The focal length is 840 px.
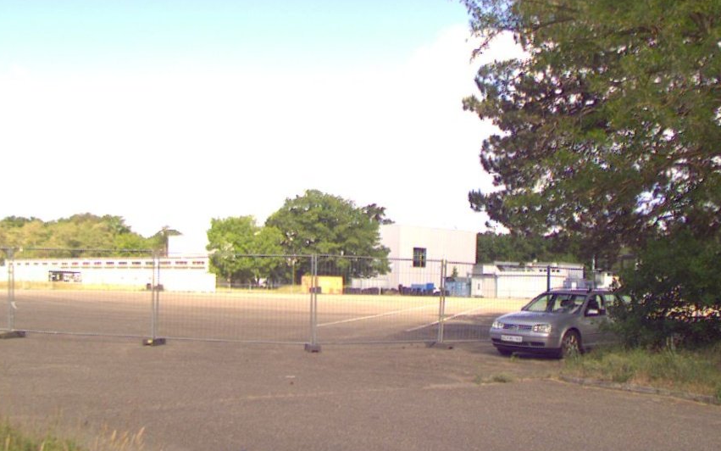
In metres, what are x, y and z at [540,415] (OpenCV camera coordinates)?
(2.04, 2.08, 9.54)

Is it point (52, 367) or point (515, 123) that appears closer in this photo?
point (52, 367)

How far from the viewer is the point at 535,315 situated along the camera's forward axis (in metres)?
17.5

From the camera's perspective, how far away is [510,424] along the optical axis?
8.78m

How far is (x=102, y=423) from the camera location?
838 centimetres

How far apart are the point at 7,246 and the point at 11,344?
8.89 ft

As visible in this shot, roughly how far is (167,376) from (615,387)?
6.80 m

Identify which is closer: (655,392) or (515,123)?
(655,392)

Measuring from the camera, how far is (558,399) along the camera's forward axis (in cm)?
1104

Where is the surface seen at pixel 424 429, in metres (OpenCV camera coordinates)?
(0.64, 1.98, 8.40)

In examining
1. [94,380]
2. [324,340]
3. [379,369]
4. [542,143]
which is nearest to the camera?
[94,380]

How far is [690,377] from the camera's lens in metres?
12.6

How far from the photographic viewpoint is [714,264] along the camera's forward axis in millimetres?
15397

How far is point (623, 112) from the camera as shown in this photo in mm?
13511

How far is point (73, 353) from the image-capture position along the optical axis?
1530 centimetres

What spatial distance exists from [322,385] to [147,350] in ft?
18.7

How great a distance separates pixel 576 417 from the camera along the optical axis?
31.5 feet

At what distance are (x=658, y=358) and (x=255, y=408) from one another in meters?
7.15

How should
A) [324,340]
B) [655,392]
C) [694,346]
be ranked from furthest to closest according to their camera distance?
[324,340] → [694,346] → [655,392]

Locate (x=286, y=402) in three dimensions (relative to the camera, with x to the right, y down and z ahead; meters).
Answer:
(-0.90, 2.07, 10.09)

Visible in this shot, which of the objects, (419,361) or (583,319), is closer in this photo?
(419,361)

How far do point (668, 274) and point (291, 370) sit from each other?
6644 millimetres

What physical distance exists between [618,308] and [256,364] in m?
7.12
